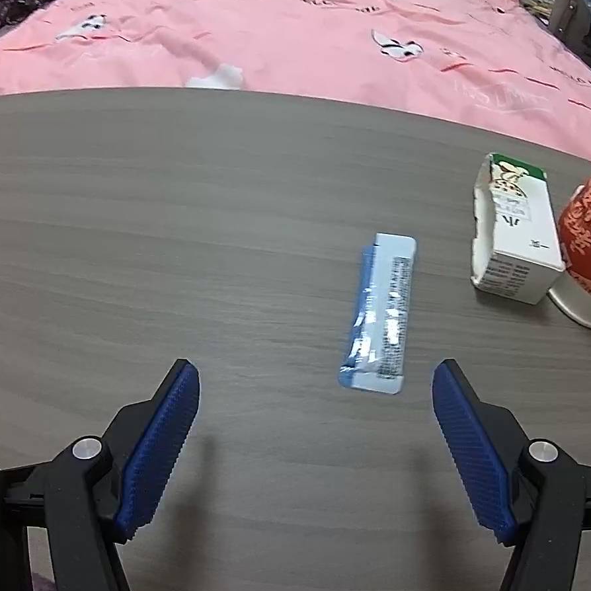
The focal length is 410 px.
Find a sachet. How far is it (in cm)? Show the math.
Pixel: (380, 315)
Endpoints: (355, 309), (407, 316)
Size in pixels = sqrt((407 - 355)^2 + (316 - 309)^2) = 52 px
True size ≈ 2.2 cm
Depth = focal length * true size / size in pixels = 410 * 2.2 / 52 = 17.3 cm
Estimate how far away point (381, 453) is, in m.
0.137
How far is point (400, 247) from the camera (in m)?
0.192
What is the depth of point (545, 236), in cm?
17.2
